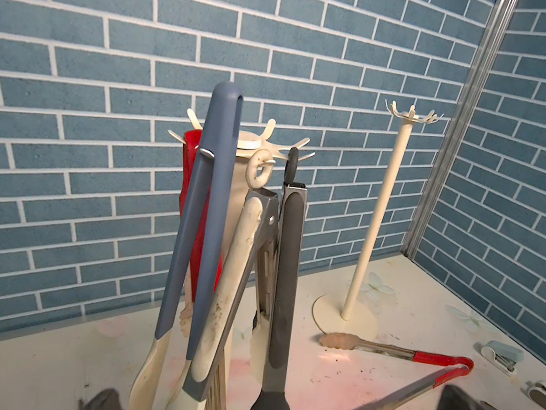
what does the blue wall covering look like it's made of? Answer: Brick-pattern tiles or panels
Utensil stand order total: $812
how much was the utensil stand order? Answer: The utensil stand order came to $812.
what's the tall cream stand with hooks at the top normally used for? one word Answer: Hanging
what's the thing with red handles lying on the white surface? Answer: It's a pair of tongs.
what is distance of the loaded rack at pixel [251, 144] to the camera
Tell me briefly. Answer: Depth: 198 millimeters.
